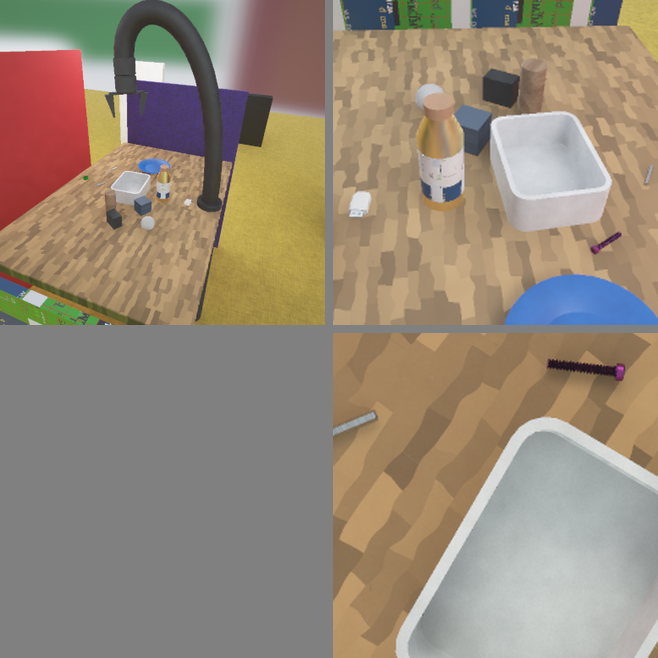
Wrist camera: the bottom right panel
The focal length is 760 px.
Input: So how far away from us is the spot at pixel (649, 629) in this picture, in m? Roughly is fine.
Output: 0.37 m, roughly.
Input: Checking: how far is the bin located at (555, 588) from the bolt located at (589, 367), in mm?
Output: approx 121 mm
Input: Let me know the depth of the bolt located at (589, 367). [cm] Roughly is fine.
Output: Its depth is about 41 cm.
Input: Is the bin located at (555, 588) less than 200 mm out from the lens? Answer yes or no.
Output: no
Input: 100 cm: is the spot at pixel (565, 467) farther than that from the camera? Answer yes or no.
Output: no
